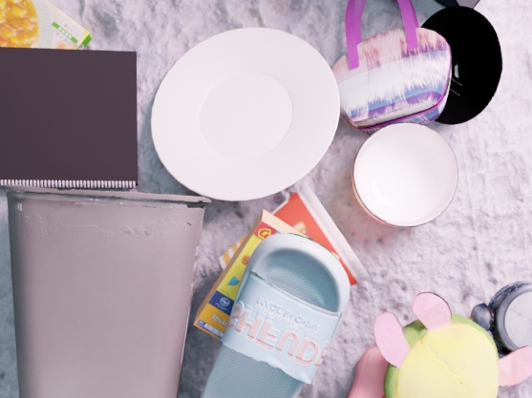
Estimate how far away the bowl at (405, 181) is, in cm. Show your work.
Edge pixels: (352, 175), (458, 175)
Actual size ≈ 11.7 cm
Apparent size = 458 - 352 = 106 px
Focal length ≈ 880 px
Depth = focal length · actual size / apparent size = 880 · 11.7 / 106 = 97.1 cm
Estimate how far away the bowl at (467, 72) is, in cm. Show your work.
Edge pixels: (451, 6), (468, 120)
Actual size ≈ 12.7 cm
Apparent size = √((468 - 451)² + (120 - 6)²) = 115 px
Depth = focal length · actual size / apparent size = 880 · 12.7 / 115 = 97.2 cm
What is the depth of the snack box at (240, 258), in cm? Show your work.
Edge pixels: (286, 222), (196, 327)
Actual size ≈ 13.6 cm
Apparent size = √((286 - 196)² + (327 - 222)²) = 138 px
Depth = focal length · actual size / apparent size = 880 · 13.6 / 138 = 86.7 cm
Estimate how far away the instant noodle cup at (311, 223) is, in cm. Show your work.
Edge pixels: (219, 259), (359, 259)
Actual size ≈ 14.9 cm
Apparent size = 359 - 219 = 140 px
Depth = focal length · actual size / apparent size = 880 · 14.9 / 140 = 93.7 cm
